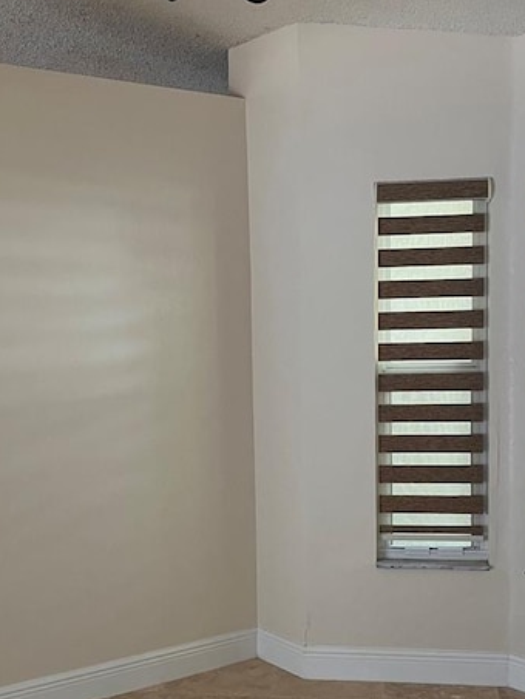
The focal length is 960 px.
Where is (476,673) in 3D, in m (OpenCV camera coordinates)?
(0.92, 1.40, 4.05)

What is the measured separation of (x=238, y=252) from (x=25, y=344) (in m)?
1.11

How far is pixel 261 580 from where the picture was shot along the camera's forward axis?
175 inches

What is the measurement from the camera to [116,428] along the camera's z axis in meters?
4.09

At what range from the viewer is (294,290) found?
4.24m

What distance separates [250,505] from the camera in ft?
14.6

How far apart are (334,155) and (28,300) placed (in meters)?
1.42

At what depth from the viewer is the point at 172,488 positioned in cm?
423

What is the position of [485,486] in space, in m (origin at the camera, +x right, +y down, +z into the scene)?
(0.96, 0.59, 4.09)

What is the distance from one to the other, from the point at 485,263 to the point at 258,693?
206 cm

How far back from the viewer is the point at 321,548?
13.7 feet

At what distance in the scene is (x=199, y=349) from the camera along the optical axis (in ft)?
14.2

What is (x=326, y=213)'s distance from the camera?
4170 millimetres

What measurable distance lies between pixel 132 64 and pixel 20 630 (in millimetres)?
2553

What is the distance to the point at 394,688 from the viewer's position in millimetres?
4017

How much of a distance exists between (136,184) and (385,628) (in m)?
2.20

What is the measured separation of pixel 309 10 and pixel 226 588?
2.52 meters

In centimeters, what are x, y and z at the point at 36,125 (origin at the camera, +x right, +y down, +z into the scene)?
(-90, -88, 388)
